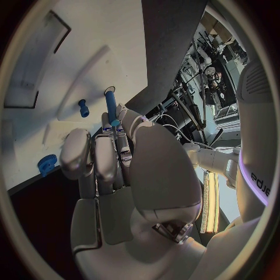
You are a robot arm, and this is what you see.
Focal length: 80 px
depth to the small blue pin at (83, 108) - 95 mm
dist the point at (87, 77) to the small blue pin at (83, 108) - 36 mm
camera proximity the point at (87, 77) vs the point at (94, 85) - the point at (87, 77)
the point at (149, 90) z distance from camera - 273 mm
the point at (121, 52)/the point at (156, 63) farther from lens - the point at (156, 63)
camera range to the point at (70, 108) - 95 mm
